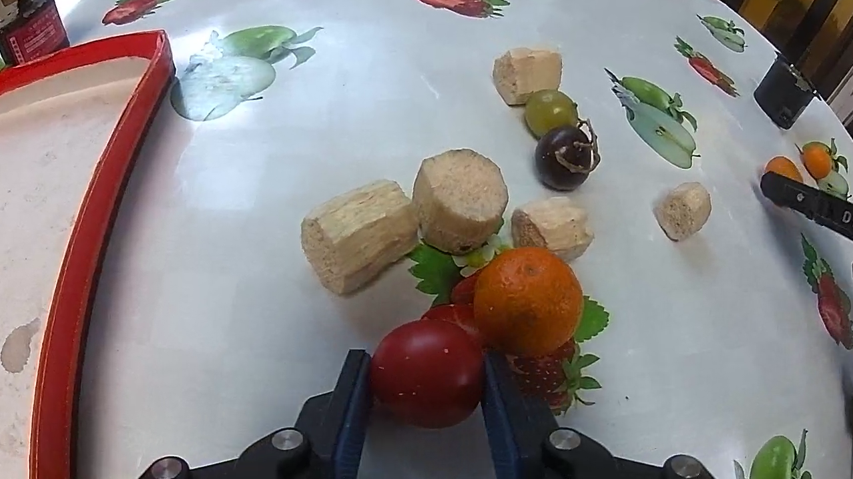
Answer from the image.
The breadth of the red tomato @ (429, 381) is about 3.1cm.
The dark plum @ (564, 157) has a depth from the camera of 15.9cm.
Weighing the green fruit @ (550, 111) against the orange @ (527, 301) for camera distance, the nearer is the orange.
